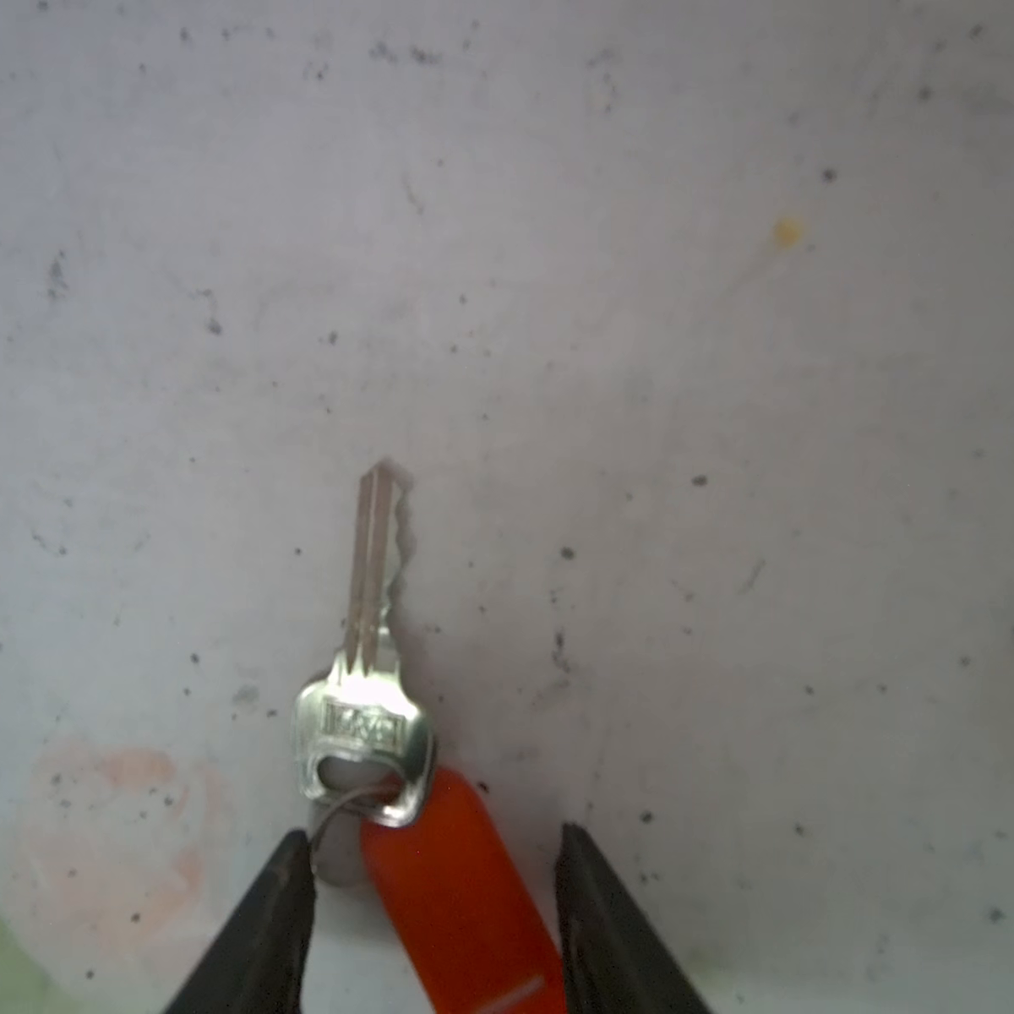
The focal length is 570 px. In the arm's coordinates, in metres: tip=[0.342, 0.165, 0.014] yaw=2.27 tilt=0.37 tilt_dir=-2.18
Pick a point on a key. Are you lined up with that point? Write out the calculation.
Key: at (361, 723)
Going straight down, the gripper lands at: (426, 862)
Offset right in the picture ≈ -0.012 m
Offset up in the picture ≈ 0.020 m
Picture right, in the arm's axes = (cos(yaw), sin(yaw)) = (cos(2.27), sin(2.27)) = (-0.644, 0.765)
Picture up, in the arm's axes = (-sin(yaw), cos(yaw)) = (-0.765, -0.644)
Move = offset right · picture right + offset up · picture up = -0.012 · (-0.644, 0.765) + 0.020 · (-0.765, -0.644) = (-0.008, -0.022) m
Target = tip + move = (0.342, 0.165) + (-0.008, -0.022) = (0.334, 0.143) m
Distance to move = √((-0.008)² + (-0.022)²) = 0.023 m
Lined up (within 0.02 m)? 0.023 ≥ 0.02, so no
